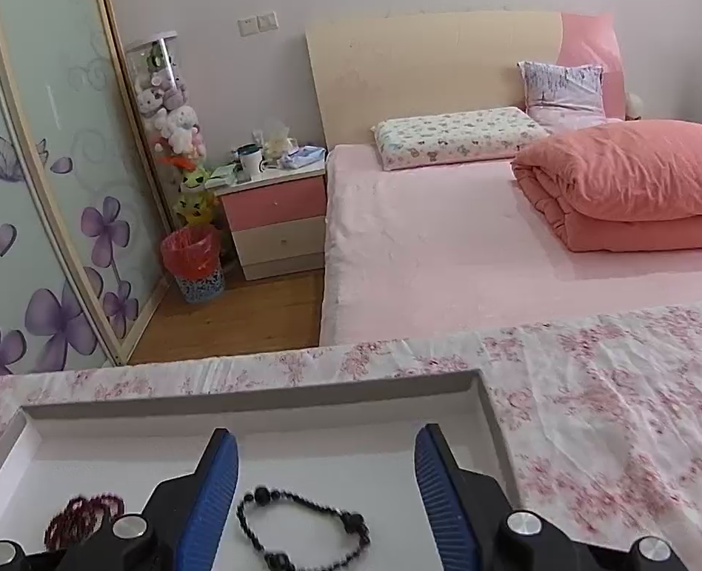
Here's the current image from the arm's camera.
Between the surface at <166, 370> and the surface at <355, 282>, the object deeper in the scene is the surface at <355, 282>.
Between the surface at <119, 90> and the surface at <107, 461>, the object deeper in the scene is the surface at <119, 90>.
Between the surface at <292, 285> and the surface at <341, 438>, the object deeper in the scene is the surface at <292, 285>.
